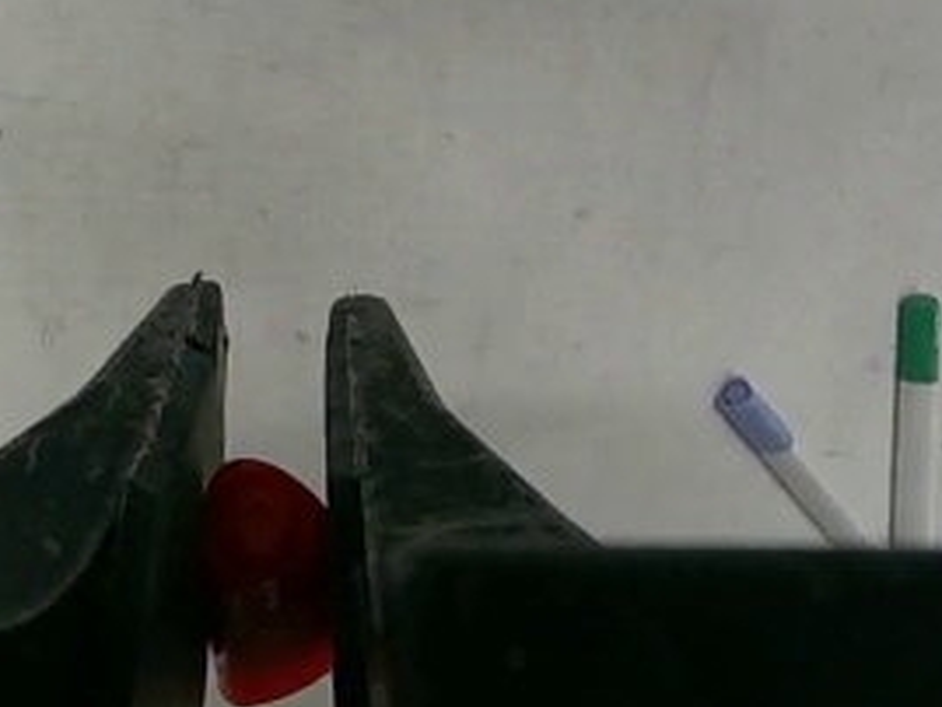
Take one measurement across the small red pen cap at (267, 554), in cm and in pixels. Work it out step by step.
Actual size ≈ 2.2 cm
Edges: (260, 461), (279, 702)
Apparent size = √((279 − 260)² + (702 − 461)²) = 242 px
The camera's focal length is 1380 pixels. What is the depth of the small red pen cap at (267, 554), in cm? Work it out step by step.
Distance = focal length × actual size / apparent size = 1380 × 2.2 / 242 = 12.5 cm
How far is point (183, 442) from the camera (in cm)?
10.4
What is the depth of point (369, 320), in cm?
13.1
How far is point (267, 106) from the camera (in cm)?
32.0
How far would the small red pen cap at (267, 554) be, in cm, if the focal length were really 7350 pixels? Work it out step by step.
Distance = focal length × actual size / apparent size = 7350 × 2.2 / 242 = 66.8 cm
